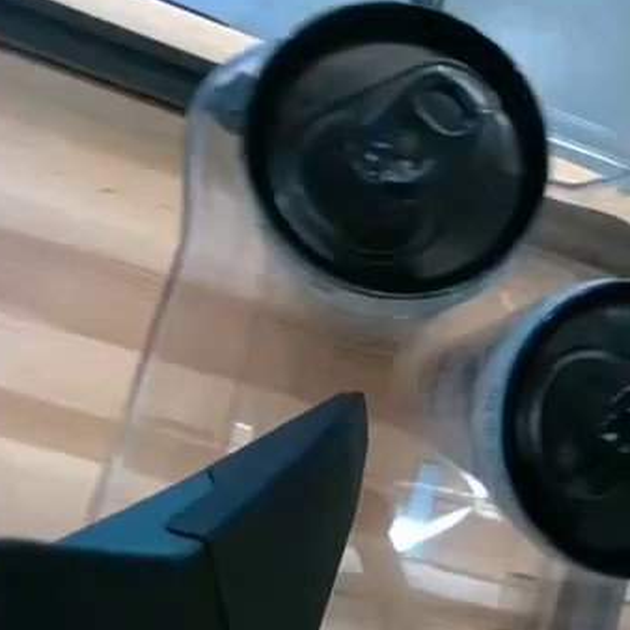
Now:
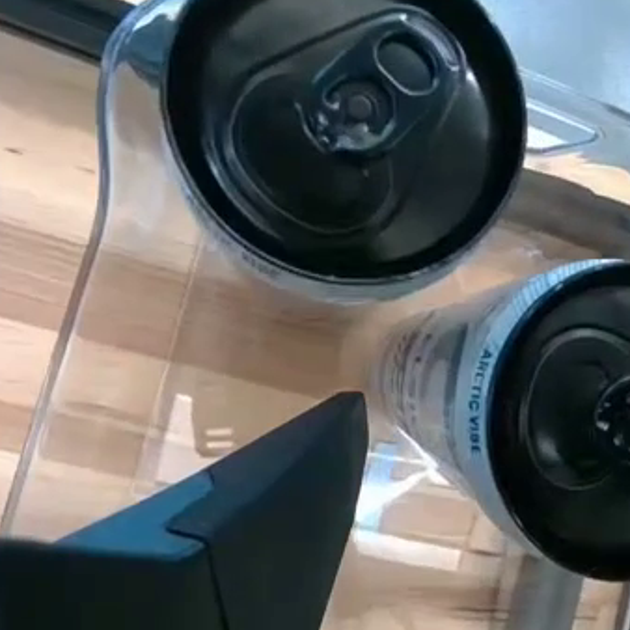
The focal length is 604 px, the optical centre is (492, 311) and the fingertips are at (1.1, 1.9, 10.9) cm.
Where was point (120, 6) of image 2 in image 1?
[205, 65]
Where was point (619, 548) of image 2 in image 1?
out of view
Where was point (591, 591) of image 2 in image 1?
out of view
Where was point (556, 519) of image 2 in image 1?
[576, 518]
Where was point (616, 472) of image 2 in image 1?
[626, 478]
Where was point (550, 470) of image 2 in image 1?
[567, 483]
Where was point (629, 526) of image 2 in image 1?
out of view
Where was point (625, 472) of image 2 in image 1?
out of view
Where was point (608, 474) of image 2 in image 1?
[620, 481]
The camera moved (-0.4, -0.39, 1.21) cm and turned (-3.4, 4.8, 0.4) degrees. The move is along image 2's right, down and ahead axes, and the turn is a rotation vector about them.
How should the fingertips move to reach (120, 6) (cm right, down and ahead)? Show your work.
Match in image 1: (205, 65)
Lens distortion: small
Corrected for the turn = (205, 65) rotated by (3.4, -4.8, -0.4) degrees = (129, 12)
Parallax in x = 129 - 120 = 9 px, too small to triangulate
Depth by eye: about 21.2 cm
Right of the camera: about -13.3 cm
Down from the camera: about -10.9 cm
From the fingertips = (right, down, depth) - fingertips = (-13.3, -10.9, 21.2) - (1.1, 1.9, 10.9) = (-14.4, -12.8, 10.3) cm
Would closing now pinch that exact spot? no
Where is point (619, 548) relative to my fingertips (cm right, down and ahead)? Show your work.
Match in image 1: out of view, so can't triangulate
Depth by eye: about 10.3 cm
Right of the camera = (x - centre x) * depth / focal length = (619 - 492) * 10.3 / 604 = 2.2 cm
Down from the camera = (y - centre y) * depth / focal length = (548 - 311) * 10.3 / 604 = 4.0 cm
From the fingertips = (right, down, depth) - fingertips = (2.2, 4.0, 10.3) - (1.1, 1.9, 10.9) = (1.1, 2.1, -0.6) cm
Would closing now pinch that exact spot? no
